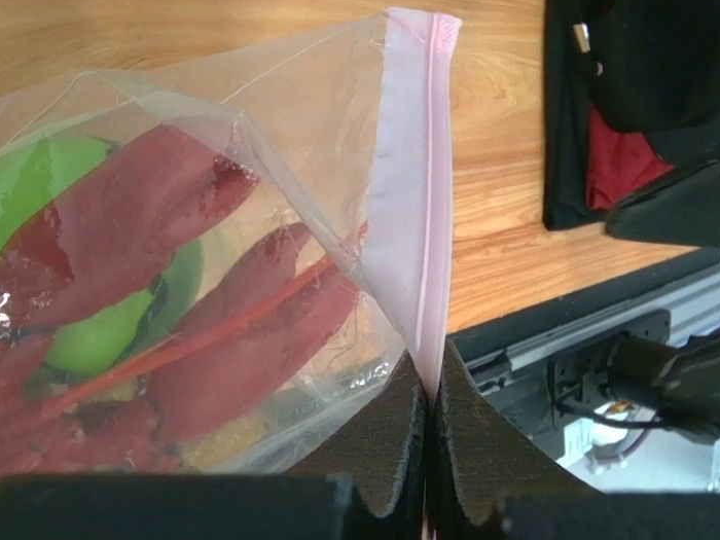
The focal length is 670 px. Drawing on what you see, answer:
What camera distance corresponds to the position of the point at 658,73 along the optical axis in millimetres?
486

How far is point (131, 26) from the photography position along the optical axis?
327mm

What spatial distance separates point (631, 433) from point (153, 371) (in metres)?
0.528

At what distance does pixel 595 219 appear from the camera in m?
0.560

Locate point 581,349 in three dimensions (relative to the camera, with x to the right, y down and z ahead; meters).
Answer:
(0.202, 0.072, 0.589)

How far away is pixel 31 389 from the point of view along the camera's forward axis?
12.77 inches

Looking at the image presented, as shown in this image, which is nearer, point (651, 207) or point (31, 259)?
point (651, 207)

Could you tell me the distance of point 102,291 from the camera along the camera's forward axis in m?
0.328

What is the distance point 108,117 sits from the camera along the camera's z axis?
0.331 metres

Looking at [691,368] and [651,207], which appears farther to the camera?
[651,207]

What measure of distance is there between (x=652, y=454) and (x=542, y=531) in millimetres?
785

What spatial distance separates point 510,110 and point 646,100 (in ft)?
0.354

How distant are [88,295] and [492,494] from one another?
11.55 inches

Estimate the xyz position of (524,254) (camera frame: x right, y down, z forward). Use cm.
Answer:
(13.3, -1.3, 52.9)

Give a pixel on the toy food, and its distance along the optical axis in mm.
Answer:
[123,291], 330 mm

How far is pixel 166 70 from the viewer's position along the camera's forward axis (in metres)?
0.339

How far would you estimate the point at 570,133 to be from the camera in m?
0.518

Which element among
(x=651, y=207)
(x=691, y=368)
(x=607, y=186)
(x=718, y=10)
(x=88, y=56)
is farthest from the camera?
(x=607, y=186)
